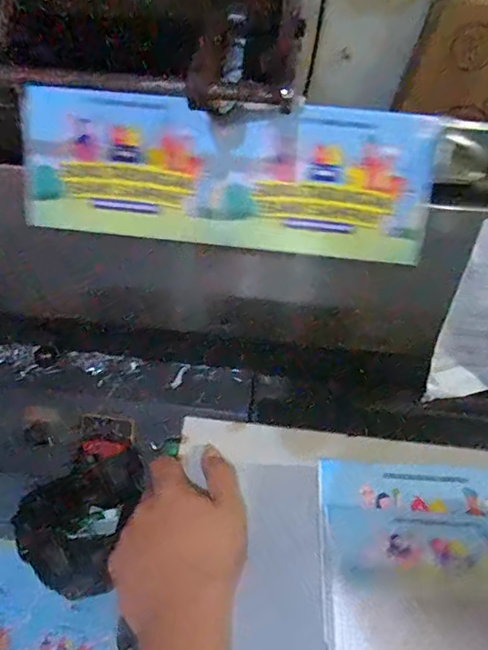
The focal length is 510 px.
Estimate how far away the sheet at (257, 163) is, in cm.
39.4
